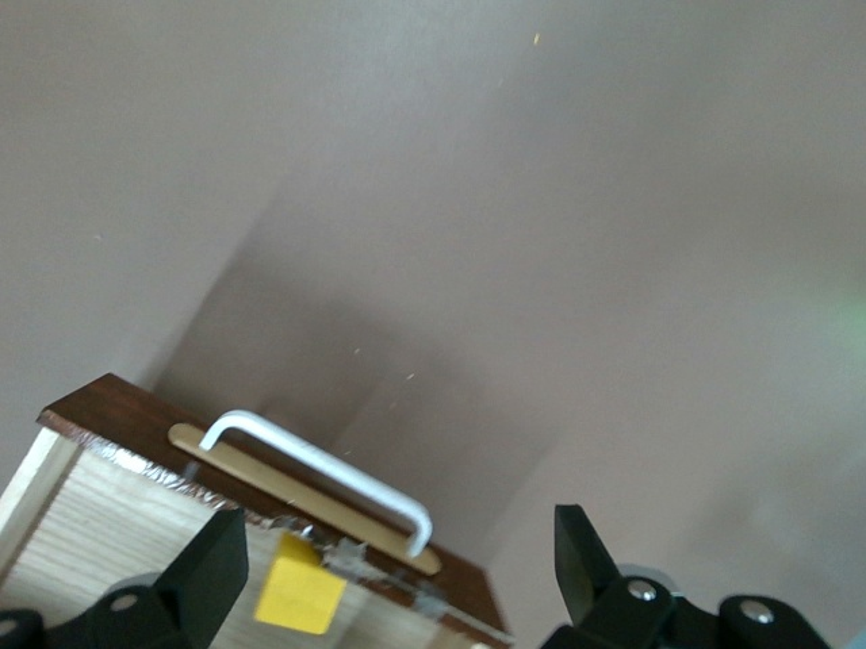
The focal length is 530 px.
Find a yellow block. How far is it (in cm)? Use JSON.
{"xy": [302, 594], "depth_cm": 34.0}
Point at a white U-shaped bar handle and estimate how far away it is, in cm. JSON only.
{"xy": [241, 419], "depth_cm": 33.3}
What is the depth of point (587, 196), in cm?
47.1
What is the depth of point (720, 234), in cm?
49.2
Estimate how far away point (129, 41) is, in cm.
40.6
